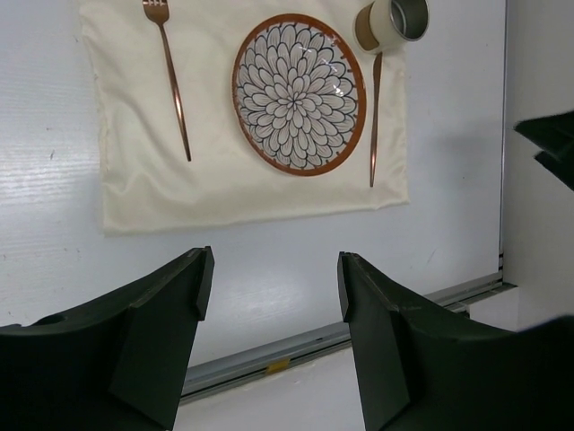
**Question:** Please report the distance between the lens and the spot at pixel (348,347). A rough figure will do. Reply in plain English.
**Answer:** The spot at pixel (348,347) is at a depth of 0.57 m.

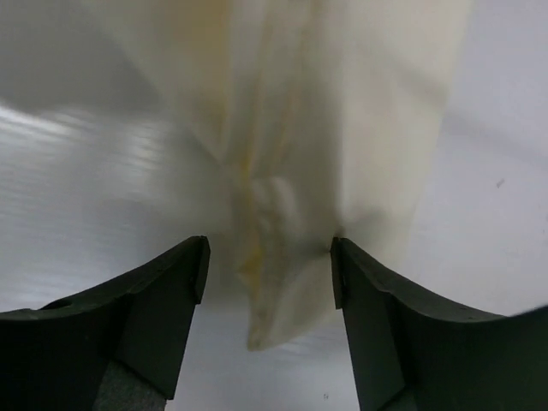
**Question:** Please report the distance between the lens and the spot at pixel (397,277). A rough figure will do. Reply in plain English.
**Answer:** The spot at pixel (397,277) is at a depth of 0.10 m.

